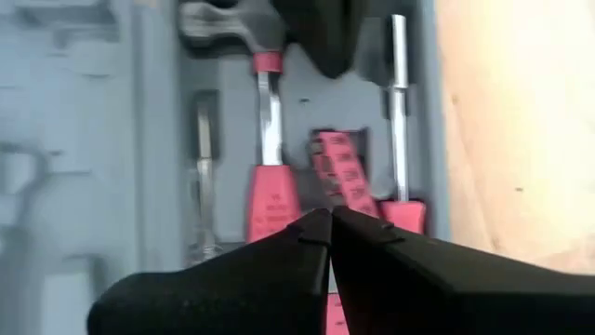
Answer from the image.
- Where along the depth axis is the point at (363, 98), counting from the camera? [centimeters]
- 13.7 cm.
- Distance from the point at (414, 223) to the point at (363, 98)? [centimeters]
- 6.0 cm.
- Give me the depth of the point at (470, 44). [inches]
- 6.1 in.
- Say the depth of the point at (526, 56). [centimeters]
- 15.8 cm.
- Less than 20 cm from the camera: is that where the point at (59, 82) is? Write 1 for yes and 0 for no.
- 1
